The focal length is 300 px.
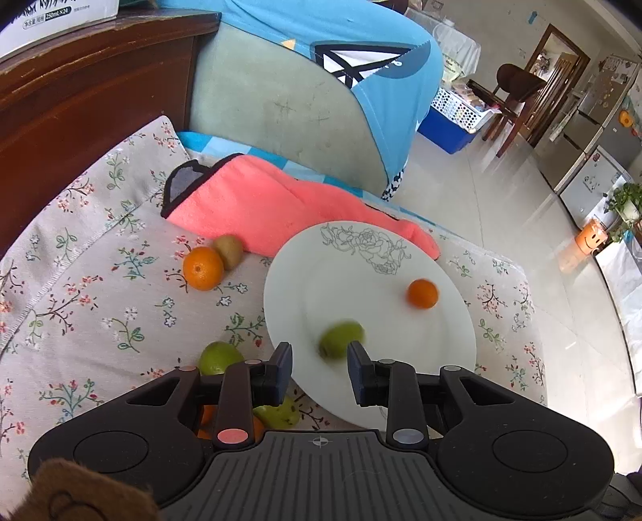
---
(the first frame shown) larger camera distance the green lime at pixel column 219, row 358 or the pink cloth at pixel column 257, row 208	the pink cloth
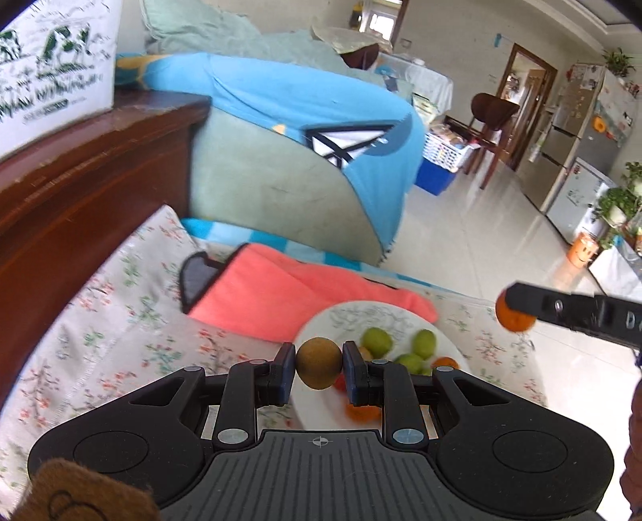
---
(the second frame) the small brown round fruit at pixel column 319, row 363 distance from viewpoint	5.3 in
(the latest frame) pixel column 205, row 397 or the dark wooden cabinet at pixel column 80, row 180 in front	pixel column 205, row 397
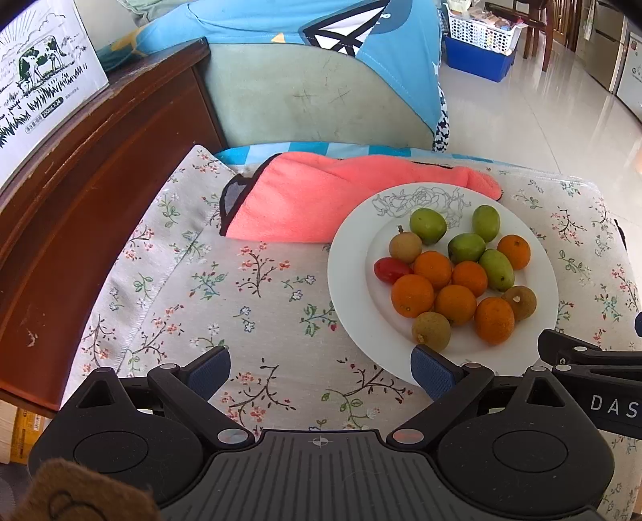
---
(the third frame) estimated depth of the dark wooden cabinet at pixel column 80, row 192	8.3 in
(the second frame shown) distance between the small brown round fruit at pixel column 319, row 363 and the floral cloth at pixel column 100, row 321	9.3 in
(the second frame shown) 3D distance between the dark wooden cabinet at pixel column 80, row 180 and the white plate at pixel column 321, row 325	10.8 in
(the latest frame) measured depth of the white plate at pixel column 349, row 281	9.3 in
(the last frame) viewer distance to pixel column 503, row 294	8.0 in
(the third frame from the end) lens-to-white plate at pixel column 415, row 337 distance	10.2 in
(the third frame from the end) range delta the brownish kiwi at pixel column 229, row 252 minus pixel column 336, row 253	-1.8 in
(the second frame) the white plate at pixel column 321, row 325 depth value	11.8 in
